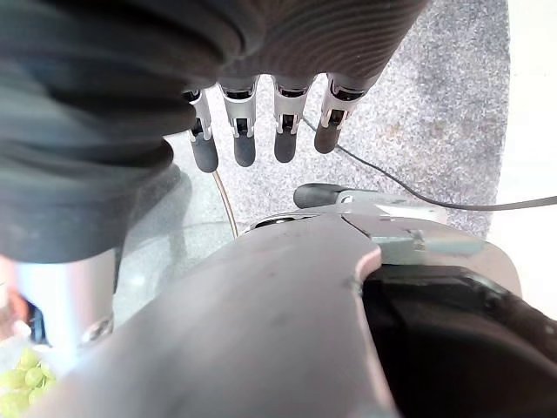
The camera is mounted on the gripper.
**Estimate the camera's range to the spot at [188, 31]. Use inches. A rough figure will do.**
2 in

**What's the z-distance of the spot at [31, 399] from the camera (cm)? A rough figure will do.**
28 cm

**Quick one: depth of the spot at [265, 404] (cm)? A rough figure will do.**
5 cm

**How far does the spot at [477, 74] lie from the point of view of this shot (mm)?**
554 mm

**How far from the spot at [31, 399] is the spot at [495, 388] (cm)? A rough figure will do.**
40 cm

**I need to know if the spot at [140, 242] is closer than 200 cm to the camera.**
yes

